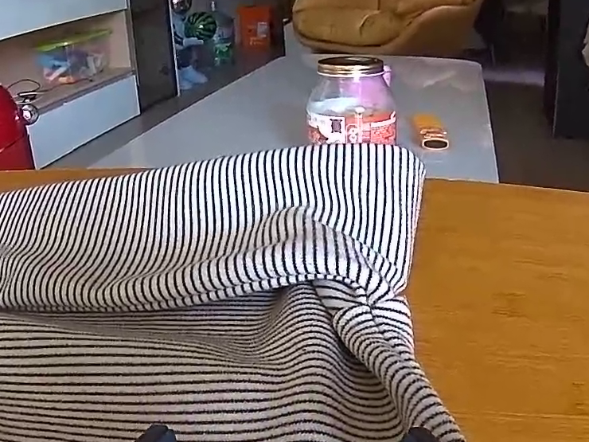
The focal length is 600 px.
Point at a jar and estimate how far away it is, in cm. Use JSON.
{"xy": [350, 101], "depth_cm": 72.7}
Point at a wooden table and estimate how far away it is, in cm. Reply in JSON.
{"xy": [557, 333], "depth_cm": 25.0}
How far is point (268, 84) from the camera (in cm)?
132.2
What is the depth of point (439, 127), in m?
0.91
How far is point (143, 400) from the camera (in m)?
0.21
